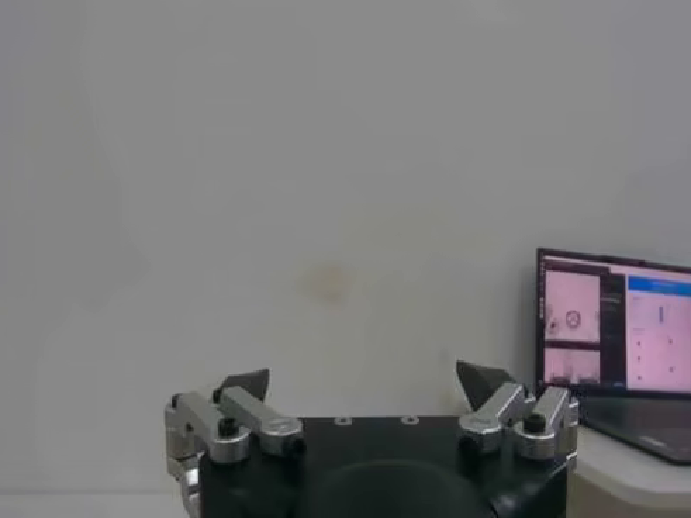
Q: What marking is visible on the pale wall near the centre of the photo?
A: A faint brownish smudge
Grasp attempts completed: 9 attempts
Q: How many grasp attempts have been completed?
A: A total of 9 grasp attempts have been completed.
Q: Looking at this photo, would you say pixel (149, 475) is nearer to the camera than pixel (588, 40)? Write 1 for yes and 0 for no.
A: 1
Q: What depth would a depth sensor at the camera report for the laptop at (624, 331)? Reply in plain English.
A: It's about 31.1 in away.
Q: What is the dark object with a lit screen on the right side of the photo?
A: An open laptop
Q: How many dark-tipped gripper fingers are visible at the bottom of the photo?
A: Two
